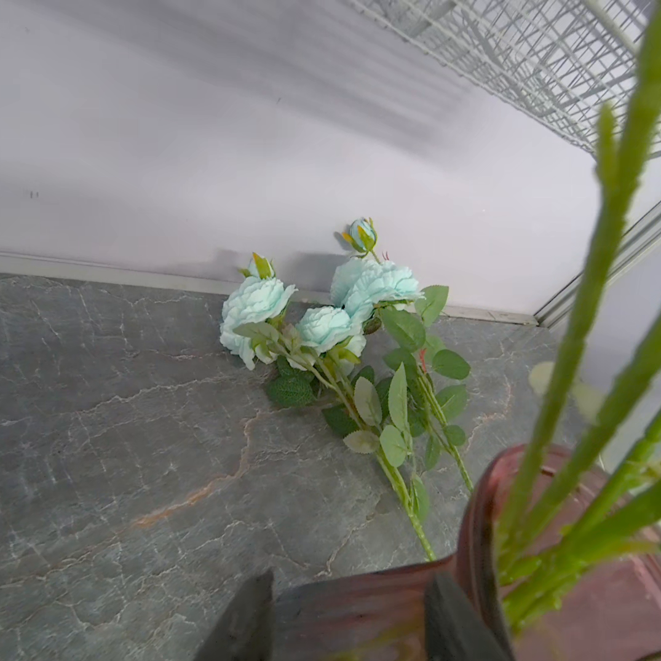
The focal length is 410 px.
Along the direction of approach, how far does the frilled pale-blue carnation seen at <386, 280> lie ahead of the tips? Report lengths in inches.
12.7
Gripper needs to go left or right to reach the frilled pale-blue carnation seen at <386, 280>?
right
